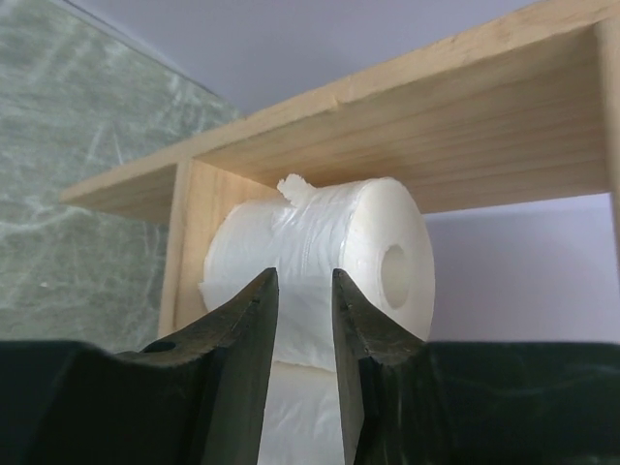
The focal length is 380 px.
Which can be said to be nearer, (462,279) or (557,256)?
(557,256)

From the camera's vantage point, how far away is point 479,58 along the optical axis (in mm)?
130

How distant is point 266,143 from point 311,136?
2.7 centimetres

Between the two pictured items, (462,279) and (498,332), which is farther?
(462,279)

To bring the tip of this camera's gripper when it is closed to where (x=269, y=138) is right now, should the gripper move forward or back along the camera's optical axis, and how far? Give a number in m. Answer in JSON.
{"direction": "forward", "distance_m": 0.050}

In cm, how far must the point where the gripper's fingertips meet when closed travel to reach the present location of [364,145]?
8.8

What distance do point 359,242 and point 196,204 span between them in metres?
0.106

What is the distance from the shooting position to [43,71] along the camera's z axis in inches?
14.08

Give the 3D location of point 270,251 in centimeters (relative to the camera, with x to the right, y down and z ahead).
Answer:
(-2.5, 1.1, 20.5)

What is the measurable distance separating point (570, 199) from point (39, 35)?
542 millimetres

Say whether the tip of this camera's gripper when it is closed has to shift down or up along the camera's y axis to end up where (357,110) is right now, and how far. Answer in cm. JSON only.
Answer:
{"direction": "up", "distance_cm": 7.1}

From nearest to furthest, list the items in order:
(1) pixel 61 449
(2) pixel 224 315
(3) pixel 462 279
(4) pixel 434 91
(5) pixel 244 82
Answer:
(1) pixel 61 449 < (2) pixel 224 315 < (4) pixel 434 91 < (3) pixel 462 279 < (5) pixel 244 82

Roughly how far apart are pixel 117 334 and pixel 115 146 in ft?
0.652

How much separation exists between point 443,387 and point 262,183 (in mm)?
253

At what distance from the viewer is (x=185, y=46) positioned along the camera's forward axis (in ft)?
1.438

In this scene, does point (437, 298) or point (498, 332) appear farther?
point (437, 298)

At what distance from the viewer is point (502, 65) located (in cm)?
13.1

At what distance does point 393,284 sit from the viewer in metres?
0.215

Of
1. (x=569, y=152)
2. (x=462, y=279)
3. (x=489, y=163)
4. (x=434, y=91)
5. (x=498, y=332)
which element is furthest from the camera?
(x=462, y=279)

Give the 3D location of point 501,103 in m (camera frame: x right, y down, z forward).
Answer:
(0.075, -0.052, 0.154)

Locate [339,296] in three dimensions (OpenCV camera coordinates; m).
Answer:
(0.007, 0.020, 0.112)

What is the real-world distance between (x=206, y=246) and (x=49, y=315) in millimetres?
221

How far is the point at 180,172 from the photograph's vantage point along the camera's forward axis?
234 mm

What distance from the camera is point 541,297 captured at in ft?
1.242

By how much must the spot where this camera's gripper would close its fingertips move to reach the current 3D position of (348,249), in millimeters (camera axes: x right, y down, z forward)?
(20, -9, 33)

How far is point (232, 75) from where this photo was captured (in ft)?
1.588

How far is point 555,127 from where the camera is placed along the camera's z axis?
0.171 m
